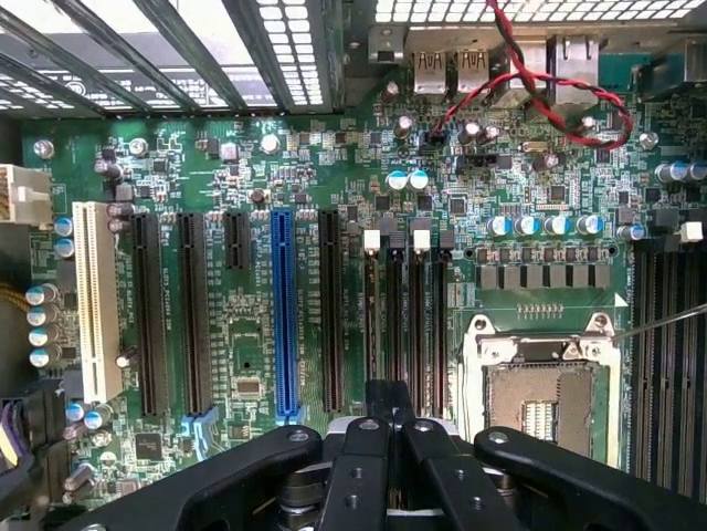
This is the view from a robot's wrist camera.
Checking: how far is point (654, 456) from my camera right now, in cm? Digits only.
20.3
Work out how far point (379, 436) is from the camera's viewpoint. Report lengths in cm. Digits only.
10.6
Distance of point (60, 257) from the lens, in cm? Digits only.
19.3
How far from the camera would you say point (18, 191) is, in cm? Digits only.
17.1
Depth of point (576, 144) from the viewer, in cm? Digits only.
19.5
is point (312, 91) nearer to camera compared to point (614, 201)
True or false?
True
